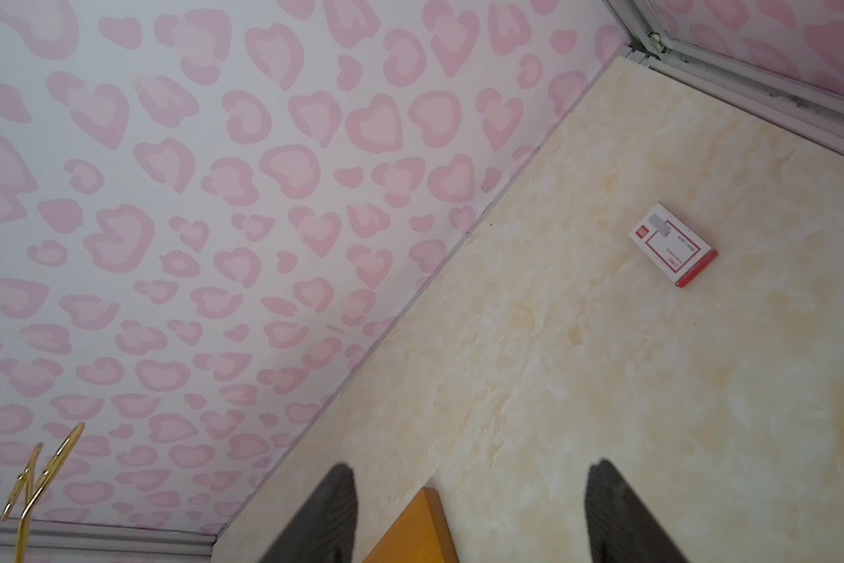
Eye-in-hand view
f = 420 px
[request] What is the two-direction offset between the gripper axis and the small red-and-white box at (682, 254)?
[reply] 18.1 centimeters right, then 7.9 centimeters down
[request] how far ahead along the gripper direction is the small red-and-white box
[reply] 25.6 centimeters
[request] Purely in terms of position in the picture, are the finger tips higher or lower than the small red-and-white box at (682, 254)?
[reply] lower
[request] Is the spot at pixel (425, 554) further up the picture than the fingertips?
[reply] no
